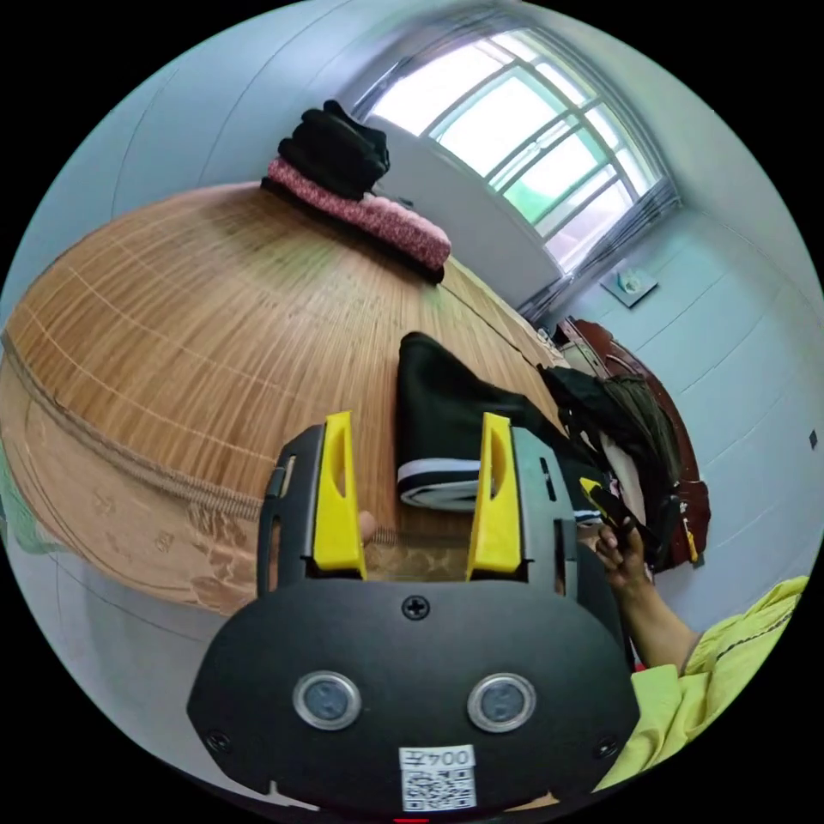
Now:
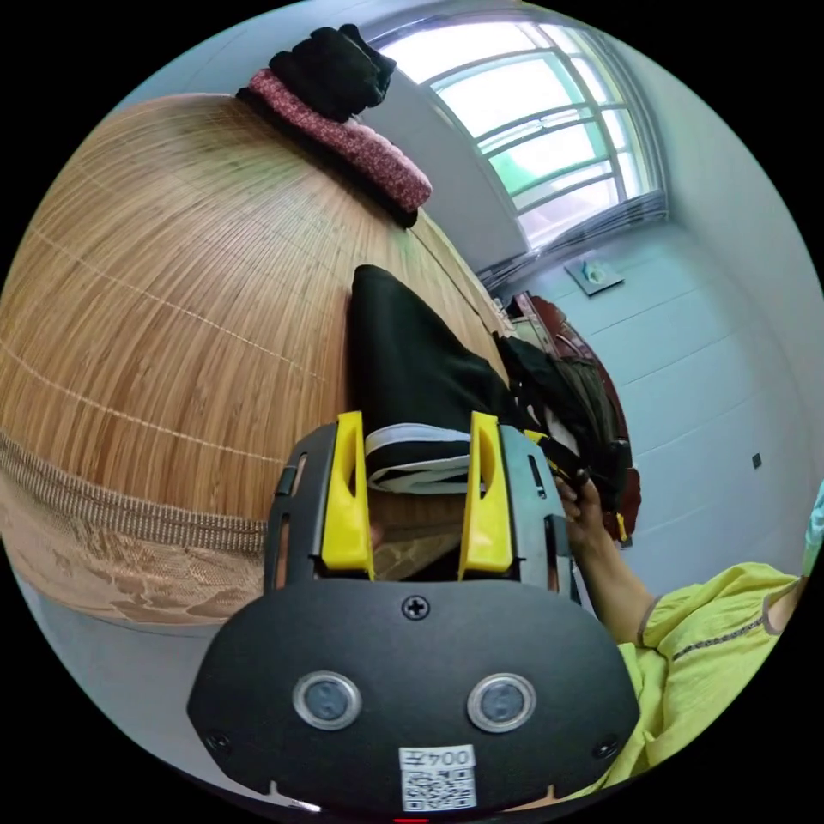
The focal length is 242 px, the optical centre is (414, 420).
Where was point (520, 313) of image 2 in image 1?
[566, 340]
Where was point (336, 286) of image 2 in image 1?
[377, 353]
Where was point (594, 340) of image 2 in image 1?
[643, 353]
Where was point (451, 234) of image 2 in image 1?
[486, 275]
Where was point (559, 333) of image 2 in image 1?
[608, 353]
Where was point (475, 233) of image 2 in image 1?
[508, 270]
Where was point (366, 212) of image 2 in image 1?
[397, 280]
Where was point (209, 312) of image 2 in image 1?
[287, 385]
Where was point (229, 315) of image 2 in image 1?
[300, 387]
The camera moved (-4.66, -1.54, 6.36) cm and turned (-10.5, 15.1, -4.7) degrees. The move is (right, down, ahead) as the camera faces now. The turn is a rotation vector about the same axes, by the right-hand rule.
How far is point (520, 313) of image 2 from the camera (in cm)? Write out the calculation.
Match in image 1: (566, 340)
Lens distortion: too large to triangulate
Depth by eye ≈ 246.2 cm
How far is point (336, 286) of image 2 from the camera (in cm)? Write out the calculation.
Match in image 1: (377, 353)
Lens distortion: too large to triangulate
Depth by eye ≈ 25.7 cm
